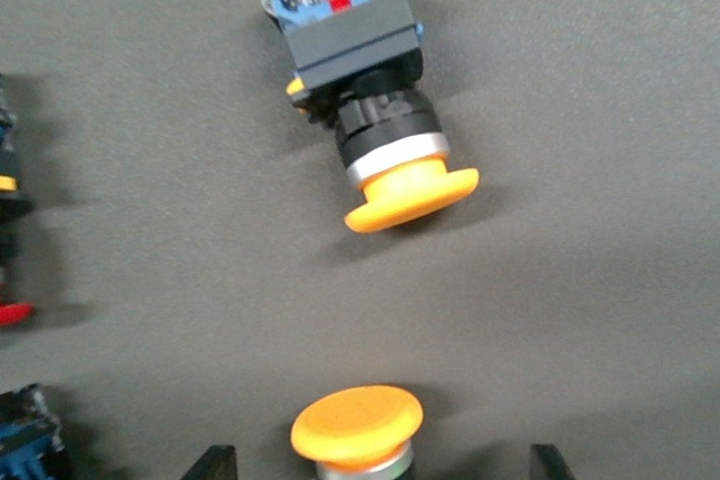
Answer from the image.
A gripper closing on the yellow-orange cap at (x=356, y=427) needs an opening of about 0.04 m.
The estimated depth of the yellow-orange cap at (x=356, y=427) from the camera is 0.14 m.
